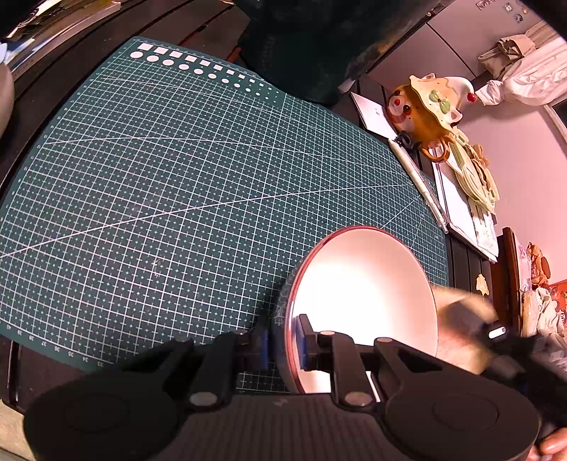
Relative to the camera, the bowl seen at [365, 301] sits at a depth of 0.180 meters.
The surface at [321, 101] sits 0.278 meters from the camera.
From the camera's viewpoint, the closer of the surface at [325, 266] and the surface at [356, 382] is the surface at [356, 382].
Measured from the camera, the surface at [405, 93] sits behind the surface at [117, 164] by 0.156 meters.
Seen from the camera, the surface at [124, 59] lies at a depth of 0.176 meters.
